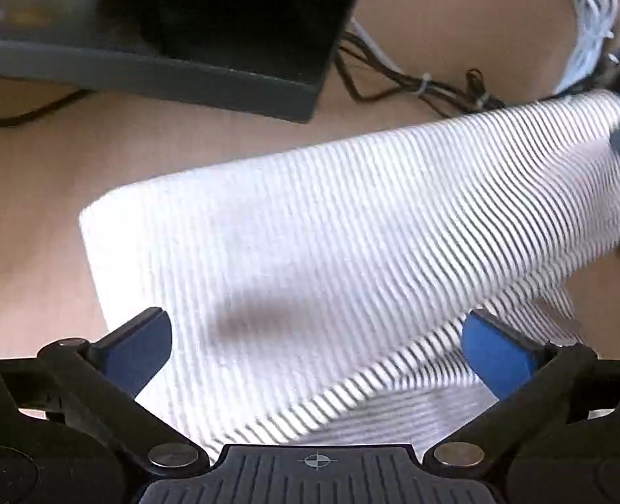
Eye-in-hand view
<question>how far apart the counter at (x=10, y=184) and the spot at (x=552, y=406)
Tell me briefly.</question>
<answer>Approximately 257 millimetres.</answer>
<question>Tell me the distance between the spot at (x=538, y=58) and the spot at (x=571, y=255). Tell me briefly.</question>
<answer>350 millimetres or so.</answer>
<question>The counter at (x=10, y=184) is how far from the camera? Tell me briefly.</question>
<answer>Depth: 220 millimetres.</answer>
<question>The spot at (x=538, y=58) — depth? Tell me briefly.</question>
<answer>Looks like 443 millimetres.</answer>
